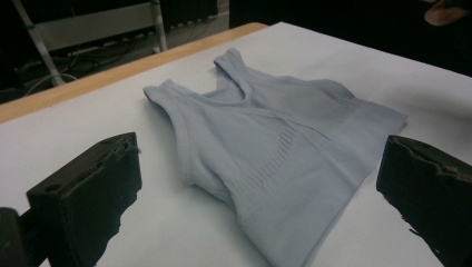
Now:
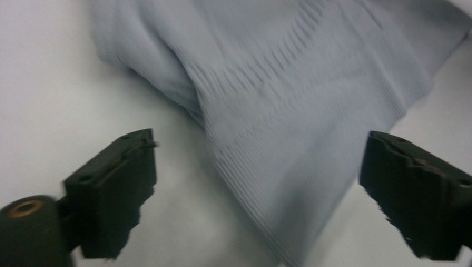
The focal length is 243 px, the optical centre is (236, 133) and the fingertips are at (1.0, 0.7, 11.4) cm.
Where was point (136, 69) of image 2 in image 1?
[199, 185]
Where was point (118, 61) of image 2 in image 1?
[191, 182]
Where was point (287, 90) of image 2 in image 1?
[277, 185]
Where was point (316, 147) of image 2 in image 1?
[298, 213]
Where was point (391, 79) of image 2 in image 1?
[343, 168]
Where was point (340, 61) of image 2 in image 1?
[306, 163]
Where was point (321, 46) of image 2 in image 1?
[294, 157]
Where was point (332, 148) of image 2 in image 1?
[308, 213]
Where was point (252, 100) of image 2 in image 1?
[258, 193]
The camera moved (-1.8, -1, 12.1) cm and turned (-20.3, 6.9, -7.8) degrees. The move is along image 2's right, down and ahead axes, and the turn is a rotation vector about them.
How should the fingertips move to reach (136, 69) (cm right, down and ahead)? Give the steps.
In image 1: (199, 185)
Lens distortion: small
Corrected for the turn = (199, 185) rotated by (20.3, -6.9, 7.8) degrees = (168, 91)
Shift in x = 168 − 136 = 32 px
Pixels from centre = 168 − 236 = -68 px
Depth = (focal length × move right − pixels from centre × move ahead) ÷ shift = (243 × (-1.8) − (-68) × 12.1) ÷ 32 = (-437.4 − (-822.8)) ÷ 32 = 385.4 ÷ 32 = 12.0 cm
Right of the camera = (x − centre x) × depth ÷ focal length = (136 − 236) × 12.0 ÷ 243 = -4.9 cm
Down from the camera = (y − centre y) × depth ÷ focal length = (69 − 133) × 12.0 ÷ 243 = -3.2 cm
From the fingertips = (right, down, depth) − fingertips = (-4.9, -3.2, 12.0) − (1.0, 0.7, 11.4) = (-5.9, -3.9, 0.6) cm
Between the fingers? no
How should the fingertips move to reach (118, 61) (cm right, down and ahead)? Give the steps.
In image 1: (191, 182)
Lens distortion: small
Corrected for the turn = (191, 182) rotated by (20.3, -6.9, 7.8) degrees = (159, 86)
Shift in x = 159 − 118 = 41 px
Pixels from centre = 159 − 236 = -77 px
Depth = (focal length × move right − pixels from centre × move ahead) ÷ shift = (243 × (-1.8) − (-77) × 12.1) ÷ 41 = (-437.4 − (-931.7)) ÷ 41 = 494.3 ÷ 41 = 12.1 cm
Right of the camera = (x − centre x) × depth ÷ focal length = (118 − 236) × 12.1 ÷ 243 = -5.9 cm
Down from the camera = (y − centre y) × depth ÷ focal length = (61 − 133) × 12.1 ÷ 243 = -3.6 cm
From the fingertips = (right, down, depth) − fingertips = (-5.9, -3.6, 12.1) − (1.0, 0.7, 11.4) = (-6.9, -4.3, 0.7) cm
Between the fingers? no
